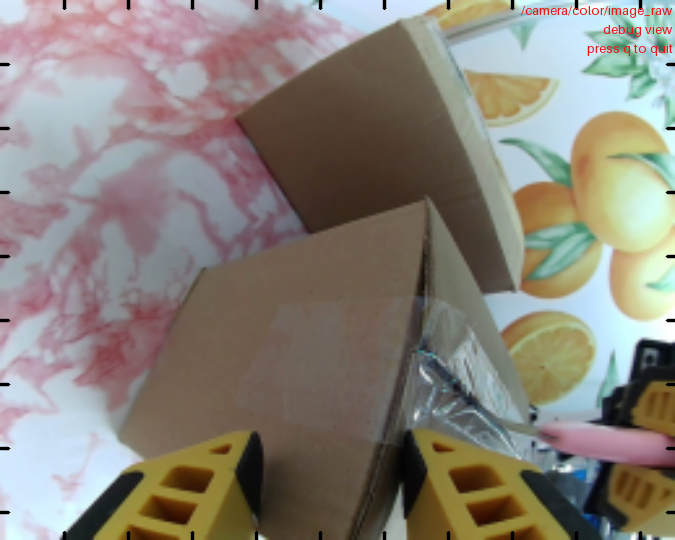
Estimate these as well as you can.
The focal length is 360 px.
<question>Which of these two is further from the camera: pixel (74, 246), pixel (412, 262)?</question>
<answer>Pixel (74, 246), by depth.</answer>
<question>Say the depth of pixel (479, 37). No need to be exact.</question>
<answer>24 inches.</answer>
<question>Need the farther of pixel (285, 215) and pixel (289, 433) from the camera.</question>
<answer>It would be pixel (285, 215).</answer>
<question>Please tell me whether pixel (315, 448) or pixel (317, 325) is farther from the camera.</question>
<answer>Pixel (317, 325).</answer>
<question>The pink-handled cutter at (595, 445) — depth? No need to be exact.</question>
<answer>Looks like 3 inches.</answer>
